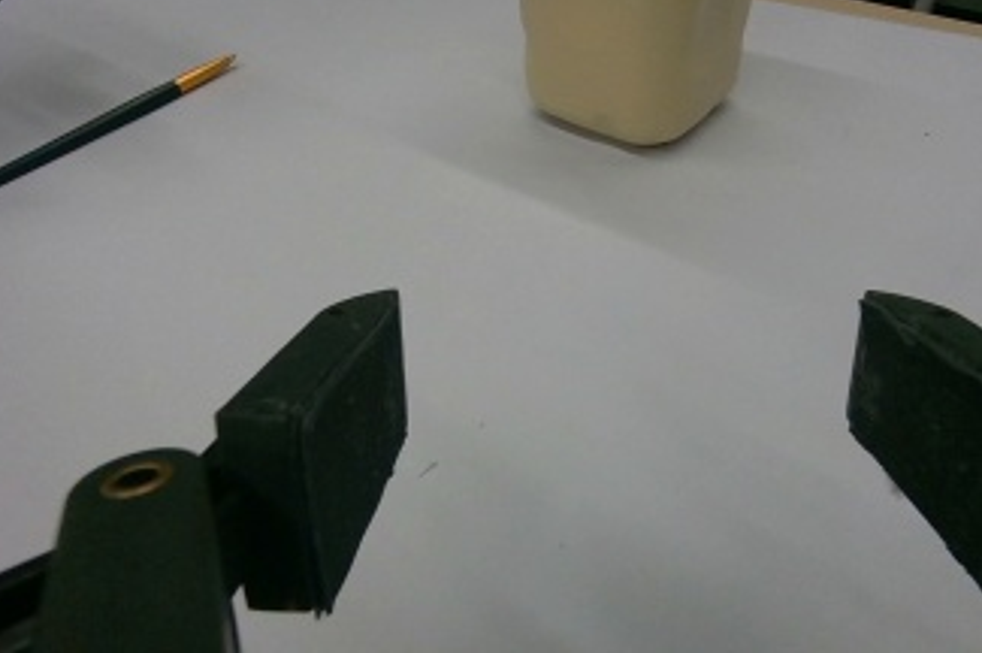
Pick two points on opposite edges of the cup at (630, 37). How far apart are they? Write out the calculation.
True size ≈ 9.4 cm
Edge pixels: (527, 37), (741, 37)
Apparent size = 741 - 527 = 214 px
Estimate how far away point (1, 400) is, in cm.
19.3
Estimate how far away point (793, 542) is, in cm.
15.7
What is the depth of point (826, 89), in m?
0.333
